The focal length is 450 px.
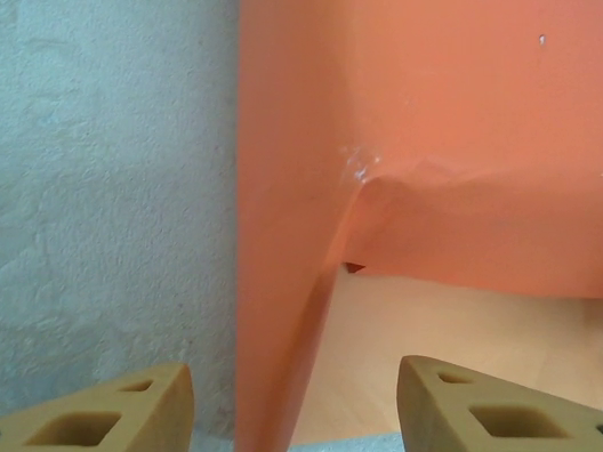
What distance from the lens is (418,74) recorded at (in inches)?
3.30

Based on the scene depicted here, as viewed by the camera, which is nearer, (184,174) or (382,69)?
(382,69)

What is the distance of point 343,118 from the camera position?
8.2 centimetres

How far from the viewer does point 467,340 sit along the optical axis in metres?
0.162

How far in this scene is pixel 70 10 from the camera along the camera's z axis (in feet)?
0.436

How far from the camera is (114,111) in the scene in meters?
0.132

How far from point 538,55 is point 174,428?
0.340 feet

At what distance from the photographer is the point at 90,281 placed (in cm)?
12.2

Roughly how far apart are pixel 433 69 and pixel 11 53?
4.67 inches

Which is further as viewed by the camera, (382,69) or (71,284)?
(71,284)

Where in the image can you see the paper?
[442,116]

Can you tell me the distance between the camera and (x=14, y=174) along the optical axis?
0.120 meters

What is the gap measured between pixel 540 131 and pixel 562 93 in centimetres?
1.1

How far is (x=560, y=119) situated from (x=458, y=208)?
0.028 metres

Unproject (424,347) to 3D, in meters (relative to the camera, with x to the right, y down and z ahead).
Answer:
(0.042, 0.042, 0.155)

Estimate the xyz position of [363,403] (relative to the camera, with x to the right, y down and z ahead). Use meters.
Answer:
(0.020, 0.057, 0.144)

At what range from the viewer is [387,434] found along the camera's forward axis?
14.4 cm

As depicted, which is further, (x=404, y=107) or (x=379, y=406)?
(x=379, y=406)
